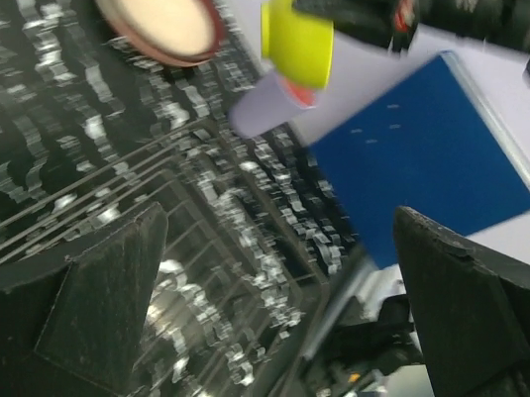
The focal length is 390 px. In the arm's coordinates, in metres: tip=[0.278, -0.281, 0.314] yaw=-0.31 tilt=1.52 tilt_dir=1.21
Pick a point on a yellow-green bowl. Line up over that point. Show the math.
Yellow-green bowl: pixel (296, 38)
Spot straight below the gripper: (32, 335)
Gap right in the image: about 0.056 m
Gap up in the image: about 0.207 m
Image right, in the arm's axes = (cos(yaw), sin(yaw)) = (cos(-0.31), sin(-0.31)) = (0.952, -0.305)
Image up, in the arm's axes = (-sin(yaw), cos(yaw)) = (0.305, 0.952)
Move = gap right * image right + gap up * image up = 0.056 * (0.952, -0.305) + 0.207 * (0.305, 0.952) = (0.116, 0.180) m
Goal = tip + move = (0.278, -0.281) + (0.116, 0.180) = (0.394, -0.101) m
Distance to move = sqrt(0.116^2 + 0.180^2) = 0.214 m
Lined up before moving (within 0.02 m)? 0.214 >= 0.02, so no
